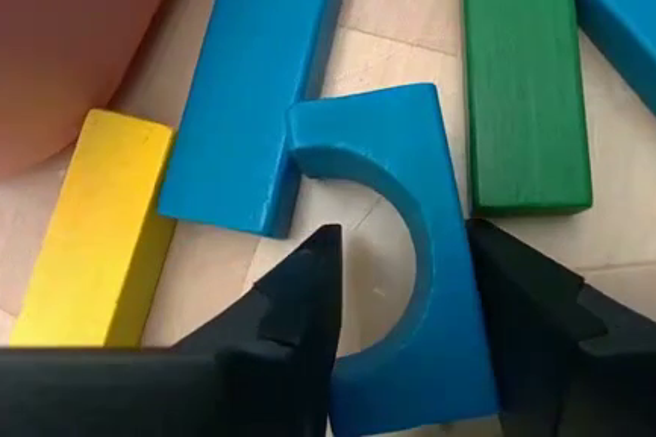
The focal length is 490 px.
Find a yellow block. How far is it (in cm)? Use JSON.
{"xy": [91, 240], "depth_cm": 11.8}
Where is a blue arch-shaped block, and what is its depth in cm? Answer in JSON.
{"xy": [385, 140], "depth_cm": 9.9}
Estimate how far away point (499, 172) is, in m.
0.105
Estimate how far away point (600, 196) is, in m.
0.114
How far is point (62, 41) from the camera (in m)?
0.113
